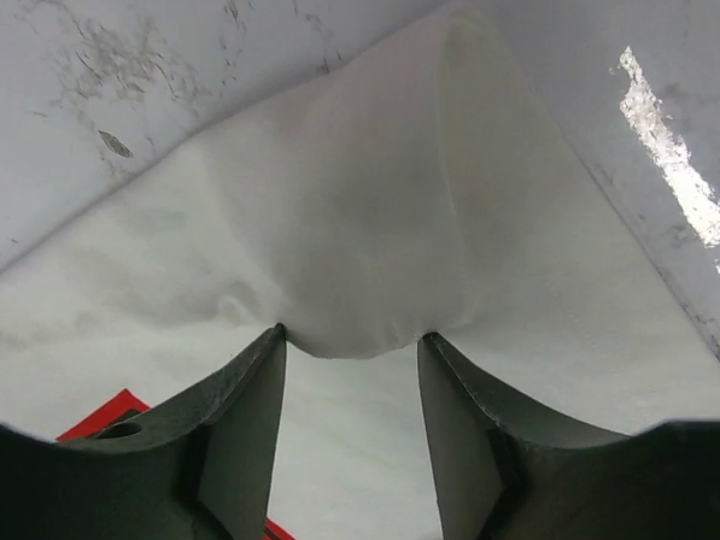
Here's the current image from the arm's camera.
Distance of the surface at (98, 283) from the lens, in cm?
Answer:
Depth: 19.9 cm.
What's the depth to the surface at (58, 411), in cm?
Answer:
Close to 27.2 cm.
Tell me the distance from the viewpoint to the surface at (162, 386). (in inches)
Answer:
The camera is 8.7 in from the surface at (162, 386).
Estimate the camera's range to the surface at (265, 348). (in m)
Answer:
0.121 m or so.
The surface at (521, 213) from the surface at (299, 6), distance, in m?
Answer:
Looks like 0.078 m.
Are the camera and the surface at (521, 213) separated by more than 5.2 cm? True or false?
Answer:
True.
